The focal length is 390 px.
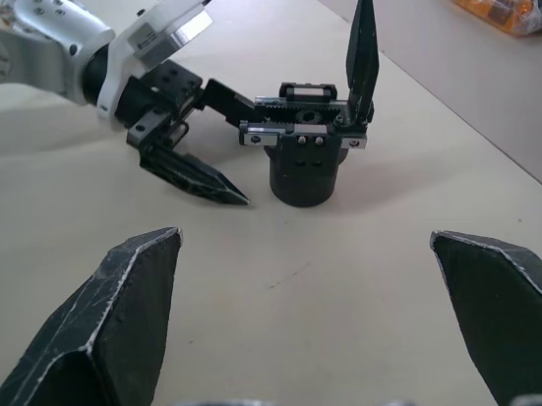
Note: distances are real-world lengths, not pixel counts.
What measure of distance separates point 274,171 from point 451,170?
142mm

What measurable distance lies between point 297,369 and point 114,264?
14.6cm

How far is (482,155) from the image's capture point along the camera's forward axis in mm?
304

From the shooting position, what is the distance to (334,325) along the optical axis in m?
0.209

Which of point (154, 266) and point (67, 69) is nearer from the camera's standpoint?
point (154, 266)

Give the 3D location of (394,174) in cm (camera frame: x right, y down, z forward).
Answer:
(9.3, -2.1, 28.5)

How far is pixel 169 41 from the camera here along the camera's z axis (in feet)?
0.746

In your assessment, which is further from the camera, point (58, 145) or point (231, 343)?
point (58, 145)

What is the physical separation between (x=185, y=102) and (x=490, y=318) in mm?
233

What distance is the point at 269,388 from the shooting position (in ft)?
0.612

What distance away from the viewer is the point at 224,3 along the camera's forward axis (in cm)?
47.2

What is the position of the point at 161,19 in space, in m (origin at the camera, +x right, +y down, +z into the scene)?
(-0.062, -0.104, 0.218)

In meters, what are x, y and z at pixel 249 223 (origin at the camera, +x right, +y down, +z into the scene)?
(-0.014, 0.013, 0.254)

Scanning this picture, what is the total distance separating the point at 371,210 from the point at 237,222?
9.2 centimetres

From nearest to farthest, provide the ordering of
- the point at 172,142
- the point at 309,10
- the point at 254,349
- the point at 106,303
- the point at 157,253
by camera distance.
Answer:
the point at 106,303, the point at 157,253, the point at 254,349, the point at 172,142, the point at 309,10

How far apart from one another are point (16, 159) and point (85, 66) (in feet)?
0.307

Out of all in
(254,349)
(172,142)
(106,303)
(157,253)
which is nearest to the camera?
(106,303)

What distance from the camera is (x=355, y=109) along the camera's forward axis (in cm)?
21.5

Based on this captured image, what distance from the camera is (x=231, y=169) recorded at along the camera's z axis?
0.286 m

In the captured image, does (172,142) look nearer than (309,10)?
Yes

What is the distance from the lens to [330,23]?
0.444 metres

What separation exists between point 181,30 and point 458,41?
343 mm

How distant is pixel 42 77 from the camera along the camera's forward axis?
0.855 ft
